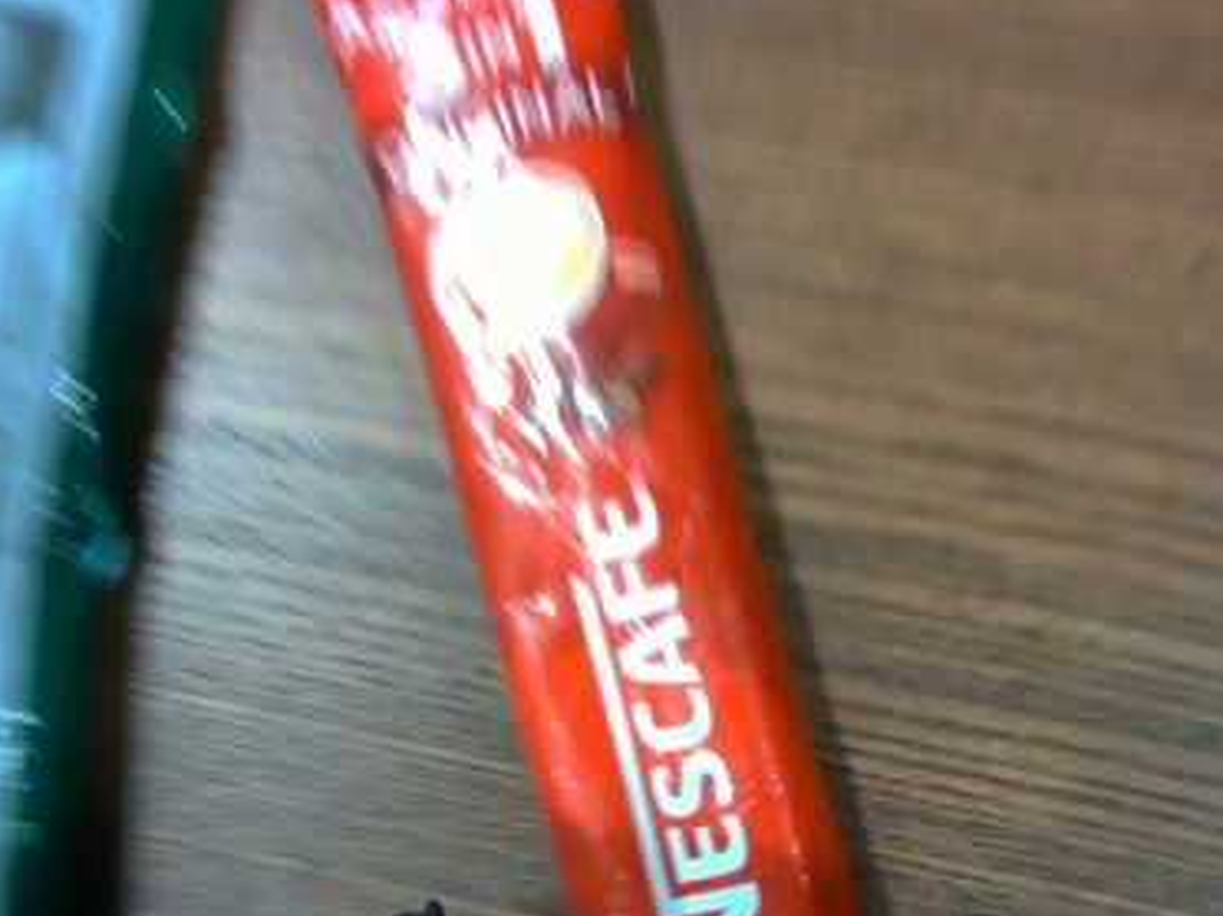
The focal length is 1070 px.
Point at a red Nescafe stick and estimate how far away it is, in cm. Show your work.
Location: (614, 647)
Endpoints: (492, 613), (757, 543)
Span in pixels = sqrt((757 - 492)^2 + (613 - 543)^2) = 274 px
Real span ≈ 2.7 cm
Depth = focal length * real span / span in pixels = 1070 * 2.7 / 274 = 10.5 cm
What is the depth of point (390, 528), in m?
0.116
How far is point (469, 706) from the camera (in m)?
0.114
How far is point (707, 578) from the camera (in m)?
0.104
